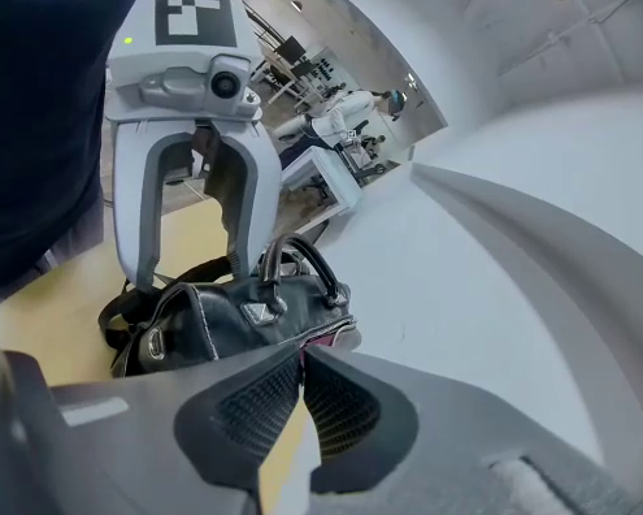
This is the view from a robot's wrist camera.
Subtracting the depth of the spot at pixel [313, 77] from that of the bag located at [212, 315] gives -3.5 metres.
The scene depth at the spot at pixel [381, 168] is 2.2 metres.
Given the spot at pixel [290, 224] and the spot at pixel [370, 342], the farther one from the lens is the spot at pixel [290, 224].
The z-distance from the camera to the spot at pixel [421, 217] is 1.1 metres.
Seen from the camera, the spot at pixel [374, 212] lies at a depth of 1.8 metres.
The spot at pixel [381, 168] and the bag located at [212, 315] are 2.5 metres apart.
